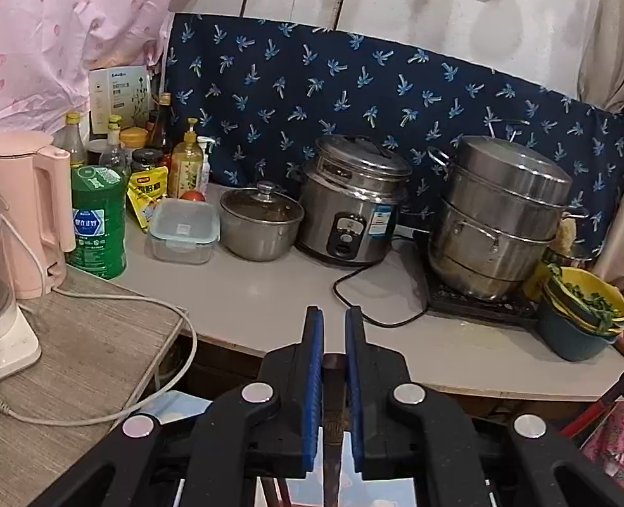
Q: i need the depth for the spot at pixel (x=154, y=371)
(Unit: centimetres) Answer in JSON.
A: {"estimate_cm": 49.3}
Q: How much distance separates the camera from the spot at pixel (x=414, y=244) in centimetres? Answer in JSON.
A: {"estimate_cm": 109.6}
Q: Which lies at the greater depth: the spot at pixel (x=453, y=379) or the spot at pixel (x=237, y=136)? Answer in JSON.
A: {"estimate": "spot at pixel (x=237, y=136)"}
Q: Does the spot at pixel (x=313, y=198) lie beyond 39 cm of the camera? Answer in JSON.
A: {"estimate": true}
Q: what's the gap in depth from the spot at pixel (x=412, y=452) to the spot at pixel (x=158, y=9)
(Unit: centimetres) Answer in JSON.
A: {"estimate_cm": 72.8}
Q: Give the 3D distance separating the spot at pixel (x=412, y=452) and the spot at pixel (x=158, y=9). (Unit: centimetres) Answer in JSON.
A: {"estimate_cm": 106.0}
